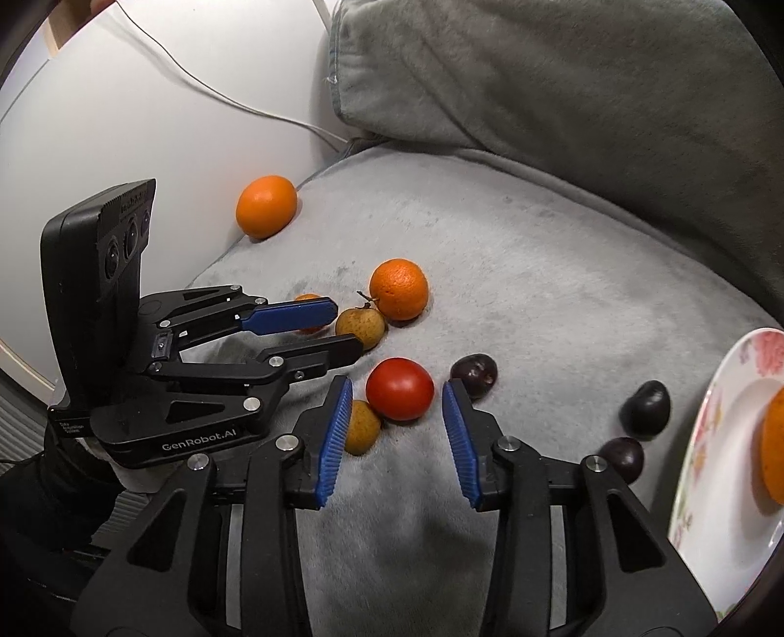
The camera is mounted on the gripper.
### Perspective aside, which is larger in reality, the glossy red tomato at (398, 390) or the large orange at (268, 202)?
large orange

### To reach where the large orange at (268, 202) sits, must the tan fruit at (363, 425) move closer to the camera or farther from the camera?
farther

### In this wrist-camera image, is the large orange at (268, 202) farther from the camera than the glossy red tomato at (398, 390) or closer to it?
farther

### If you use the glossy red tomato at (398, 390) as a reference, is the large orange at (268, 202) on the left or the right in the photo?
left

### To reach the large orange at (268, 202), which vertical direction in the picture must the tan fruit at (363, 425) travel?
up

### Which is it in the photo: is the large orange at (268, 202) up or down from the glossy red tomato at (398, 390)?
up

